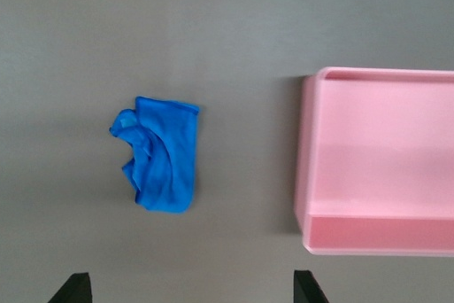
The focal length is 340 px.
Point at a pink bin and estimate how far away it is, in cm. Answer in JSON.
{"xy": [396, 180], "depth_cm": 52.5}
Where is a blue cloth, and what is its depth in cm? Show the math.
Pixel: (158, 129)
Endpoints: (148, 209), (155, 100)
Apparent span = √((155 - 148)² + (209 - 100)²) = 109 px
Physical span ≈ 16.3 cm
Distance = focal length × physical span / apparent span = 340 × 16.3 / 109 = 50.8 cm
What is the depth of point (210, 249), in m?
0.558
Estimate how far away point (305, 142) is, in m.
0.478
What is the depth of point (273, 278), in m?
0.569
